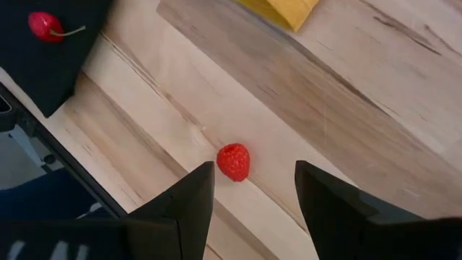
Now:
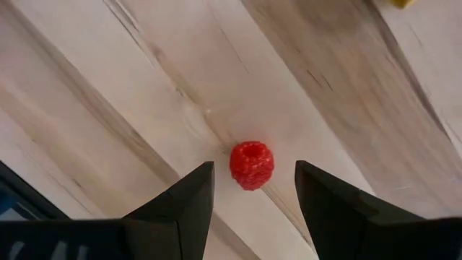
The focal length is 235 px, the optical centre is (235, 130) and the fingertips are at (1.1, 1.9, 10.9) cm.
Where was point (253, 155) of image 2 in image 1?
[228, 150]
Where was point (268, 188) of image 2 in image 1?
[255, 180]
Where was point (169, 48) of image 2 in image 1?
[174, 92]
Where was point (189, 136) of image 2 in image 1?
[196, 148]
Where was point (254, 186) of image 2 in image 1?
[240, 177]
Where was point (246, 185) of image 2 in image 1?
[233, 176]
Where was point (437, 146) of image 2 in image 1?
[381, 122]
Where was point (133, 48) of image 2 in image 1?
[155, 96]
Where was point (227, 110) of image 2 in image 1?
[215, 125]
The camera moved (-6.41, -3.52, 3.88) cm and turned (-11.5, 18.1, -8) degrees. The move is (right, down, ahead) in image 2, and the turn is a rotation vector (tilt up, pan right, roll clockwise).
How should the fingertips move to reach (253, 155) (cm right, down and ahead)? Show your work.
Match in image 1: (228, 150)
Lens distortion: small
Corrected for the turn = (228, 150) rotated by (11.5, -18.1, 8) degrees = (151, 95)
Shift in x = 151 − 253 = -102 px
Pixels from centre = 151 − 235 = -84 px
Depth = (focal length × move right − pixels from centre × move ahead) / shift = (235 × (-6.41) − (-84) × 3.88) / (-102) = (-1506.35 − (-325.92)) / (-102) = -1180.43 / (-102) = 11.6 cm
Right of the camera = (x − centre x) × depth / focal length = (253 − 235) × 11.6 / 235 = 0.9 cm
Down from the camera = (y − centre y) × depth / focal length = (155 − 130) × 11.6 / 235 = 1.2 cm
Offset = (right, down, depth) − fingertips = (0.9, 1.2, 11.6) − (1.1, 1.9, 10.9) = (-0.2, -0.7, 0.7) cm
Is that point where the fingertips would close? maybe
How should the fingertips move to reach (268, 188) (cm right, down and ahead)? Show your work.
Match in image 1: (255, 180)
Lens distortion: small
Corrected for the turn = (255, 180) rotated by (11.5, -18.1, 8) degrees = (176, 130)
Shift in x = 176 − 268 = -92 px
Pixels from centre = 176 − 235 = -59 px
Depth = (focal length × move right − pixels from centre × move ahead) / shift = (235 × (-6.41) − (-59) × 3.88) / (-92) = (-1506.35 − (-228.92)) / (-92) = -1277.43 / (-92) = 13.9 cm
Right of the camera = (x − centre x) × depth / focal length = (268 − 235) × 13.9 / 235 = 2.0 cm
Down from the camera = (y − centre y) × depth / focal length = (188 − 130) × 13.9 / 235 = 3.4 cm
Offset = (right, down, depth) − fingertips = (2.0, 3.4, 13.9) − (1.1, 1.9, 10.9) = (0.9, 1.5, 3.0) cm
Is that point where the fingertips would close? no
